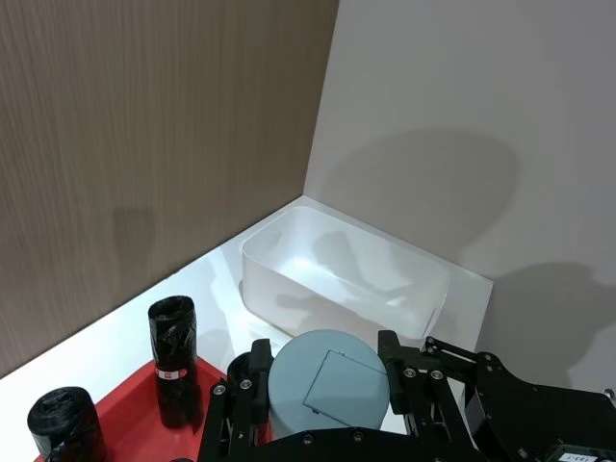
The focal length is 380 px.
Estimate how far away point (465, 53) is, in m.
0.669
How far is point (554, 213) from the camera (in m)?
0.694
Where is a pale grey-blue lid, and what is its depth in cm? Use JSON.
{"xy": [327, 386], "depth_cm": 15.8}
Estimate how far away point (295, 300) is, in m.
0.547
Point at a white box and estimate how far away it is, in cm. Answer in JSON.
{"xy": [290, 252], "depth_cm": 72.9}
